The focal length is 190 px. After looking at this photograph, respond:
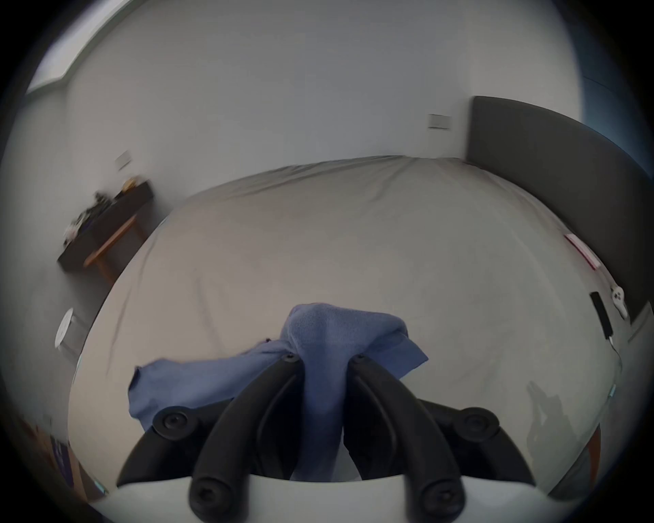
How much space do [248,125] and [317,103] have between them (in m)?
0.401

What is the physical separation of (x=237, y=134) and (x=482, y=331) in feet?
4.281

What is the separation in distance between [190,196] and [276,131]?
0.699 meters

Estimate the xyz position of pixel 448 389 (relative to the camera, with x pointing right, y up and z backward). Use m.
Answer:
(0.165, -0.173, -0.192)

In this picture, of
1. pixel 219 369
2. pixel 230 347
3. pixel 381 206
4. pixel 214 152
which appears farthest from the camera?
pixel 214 152

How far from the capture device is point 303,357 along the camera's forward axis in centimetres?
9.5

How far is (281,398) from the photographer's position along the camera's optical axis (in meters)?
0.062

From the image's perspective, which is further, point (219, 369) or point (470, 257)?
point (470, 257)

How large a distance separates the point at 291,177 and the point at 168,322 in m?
0.798

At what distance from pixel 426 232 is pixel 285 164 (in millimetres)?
926

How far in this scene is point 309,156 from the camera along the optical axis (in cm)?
102.8

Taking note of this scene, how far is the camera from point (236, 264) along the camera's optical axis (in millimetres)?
436

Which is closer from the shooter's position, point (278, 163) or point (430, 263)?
point (430, 263)

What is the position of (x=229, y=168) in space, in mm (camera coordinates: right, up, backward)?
(-597, 575, -996)

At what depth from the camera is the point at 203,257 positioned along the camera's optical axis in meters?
0.479

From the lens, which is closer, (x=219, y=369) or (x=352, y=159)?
(x=219, y=369)

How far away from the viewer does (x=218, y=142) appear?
878 mm

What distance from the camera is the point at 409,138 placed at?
0.986 meters

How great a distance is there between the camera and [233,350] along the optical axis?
27.4cm

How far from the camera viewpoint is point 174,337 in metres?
0.291

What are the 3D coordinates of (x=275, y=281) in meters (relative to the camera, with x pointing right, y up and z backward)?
(-0.105, -0.038, -0.381)

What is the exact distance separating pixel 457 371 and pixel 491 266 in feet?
0.877

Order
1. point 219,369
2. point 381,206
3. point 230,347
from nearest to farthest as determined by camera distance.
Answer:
point 219,369 < point 230,347 < point 381,206
